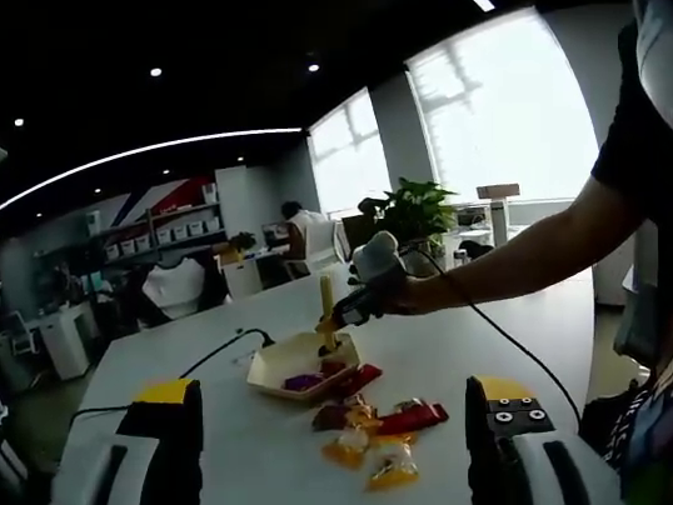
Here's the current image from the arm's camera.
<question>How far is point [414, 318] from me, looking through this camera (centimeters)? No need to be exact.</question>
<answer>59 cm</answer>
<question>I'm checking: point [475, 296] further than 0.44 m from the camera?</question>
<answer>no</answer>
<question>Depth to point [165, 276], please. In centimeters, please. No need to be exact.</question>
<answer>101 cm</answer>
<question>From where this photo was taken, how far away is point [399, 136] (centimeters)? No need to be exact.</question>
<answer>274 cm</answer>
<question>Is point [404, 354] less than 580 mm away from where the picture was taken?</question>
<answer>yes</answer>
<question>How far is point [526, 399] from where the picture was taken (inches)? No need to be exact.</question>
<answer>3 in</answer>
